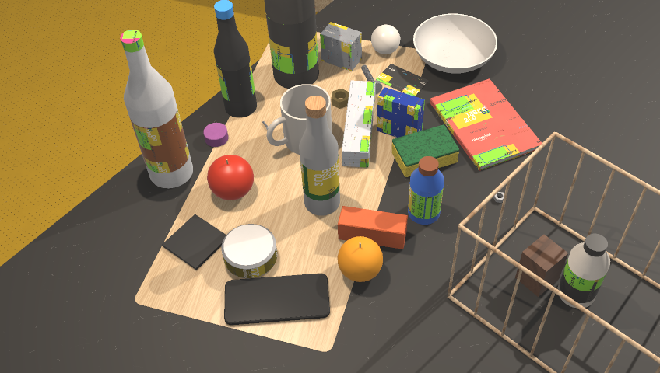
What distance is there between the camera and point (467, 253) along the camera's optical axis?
1.216 metres

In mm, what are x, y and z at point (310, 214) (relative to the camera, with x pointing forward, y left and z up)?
(1275, 33, -46)

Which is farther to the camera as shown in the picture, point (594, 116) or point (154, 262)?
point (594, 116)

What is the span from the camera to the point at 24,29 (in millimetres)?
2707

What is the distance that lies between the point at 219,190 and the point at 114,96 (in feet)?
4.444

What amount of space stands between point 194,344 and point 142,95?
1.247 feet

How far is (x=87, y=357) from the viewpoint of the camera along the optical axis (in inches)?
44.32

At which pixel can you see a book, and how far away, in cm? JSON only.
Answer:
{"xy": [485, 124], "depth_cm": 137.4}

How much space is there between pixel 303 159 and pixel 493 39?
0.520m

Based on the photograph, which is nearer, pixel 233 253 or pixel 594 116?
pixel 233 253

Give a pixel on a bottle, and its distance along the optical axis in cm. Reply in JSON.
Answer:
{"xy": [319, 161], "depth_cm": 116.6}

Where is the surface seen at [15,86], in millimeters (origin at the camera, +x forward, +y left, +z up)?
(2522, 1026, 326)

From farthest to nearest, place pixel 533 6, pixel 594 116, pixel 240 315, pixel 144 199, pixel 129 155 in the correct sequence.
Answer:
pixel 129 155 > pixel 533 6 > pixel 594 116 > pixel 144 199 > pixel 240 315

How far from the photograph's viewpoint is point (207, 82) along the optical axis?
8.210 ft

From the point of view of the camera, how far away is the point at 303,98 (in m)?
1.362

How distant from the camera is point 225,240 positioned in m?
1.205

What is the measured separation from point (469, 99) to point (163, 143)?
55.9 centimetres

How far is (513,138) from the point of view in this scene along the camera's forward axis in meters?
1.351

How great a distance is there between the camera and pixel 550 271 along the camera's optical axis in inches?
44.18
